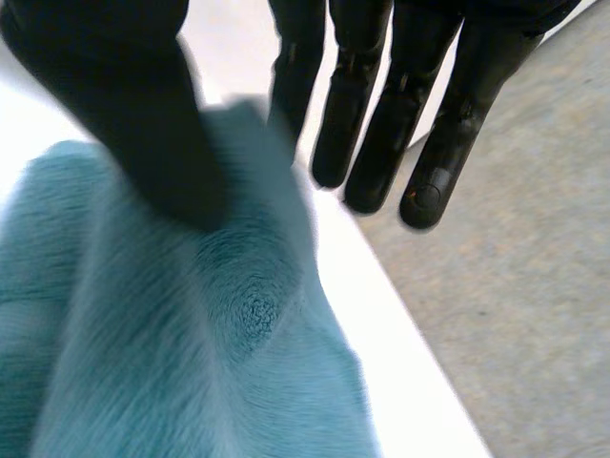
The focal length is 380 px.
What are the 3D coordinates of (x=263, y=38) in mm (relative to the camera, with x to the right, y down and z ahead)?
(-72, -353, 704)

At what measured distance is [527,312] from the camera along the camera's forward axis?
1.49 m

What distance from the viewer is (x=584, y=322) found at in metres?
1.39

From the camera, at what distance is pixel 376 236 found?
1.89m

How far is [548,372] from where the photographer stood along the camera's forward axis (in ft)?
4.63

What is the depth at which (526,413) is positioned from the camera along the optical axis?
1.42 meters

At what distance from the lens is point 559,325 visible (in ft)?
4.69

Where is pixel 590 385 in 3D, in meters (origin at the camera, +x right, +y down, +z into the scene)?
(1.046, 0.579, 1.348)

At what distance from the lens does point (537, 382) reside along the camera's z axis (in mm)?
1424

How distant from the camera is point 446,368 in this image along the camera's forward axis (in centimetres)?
160.5

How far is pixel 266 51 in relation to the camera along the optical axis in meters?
0.72
